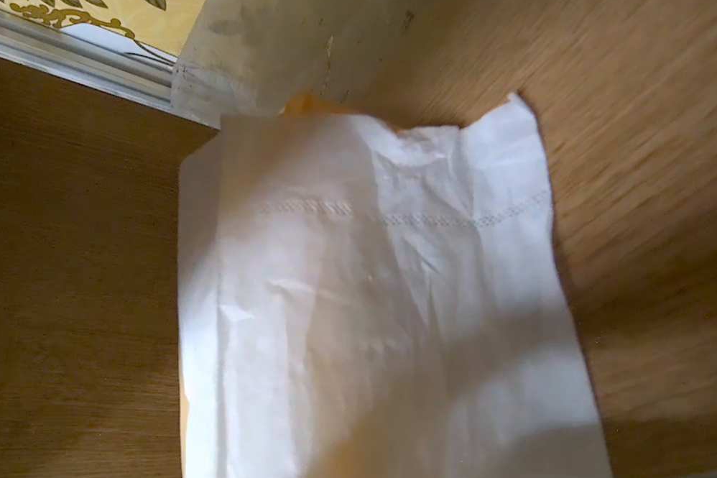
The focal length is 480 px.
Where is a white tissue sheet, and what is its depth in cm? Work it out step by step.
Position in the image: (394, 431)
Edge pixels: (189, 406), (587, 375)
Size in pixels = √((587 − 189)² + (406 − 375)²) = 399 px
True size ≈ 8.9 cm
Distance = focal length × true size ÷ size in pixels = 480 × 8.9 ÷ 399 = 10.7 cm
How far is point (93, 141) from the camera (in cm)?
27.3
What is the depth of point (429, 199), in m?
0.12
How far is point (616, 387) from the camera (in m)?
0.10
